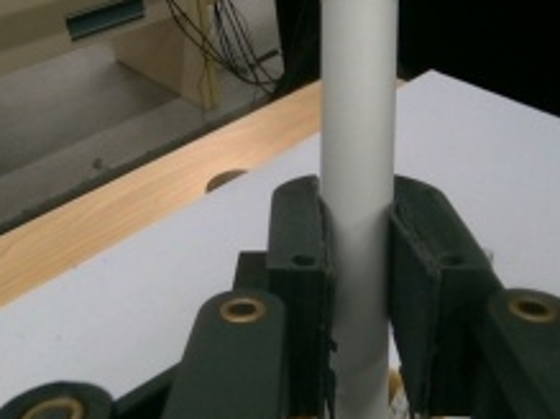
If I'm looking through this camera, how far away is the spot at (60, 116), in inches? About 71.2 in
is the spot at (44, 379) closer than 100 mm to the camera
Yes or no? No
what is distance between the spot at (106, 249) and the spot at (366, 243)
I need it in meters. About 0.355 m
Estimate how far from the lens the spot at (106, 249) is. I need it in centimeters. About 41.9 cm
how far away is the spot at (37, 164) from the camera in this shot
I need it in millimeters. About 1603 mm
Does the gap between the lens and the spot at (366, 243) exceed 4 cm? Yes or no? Yes
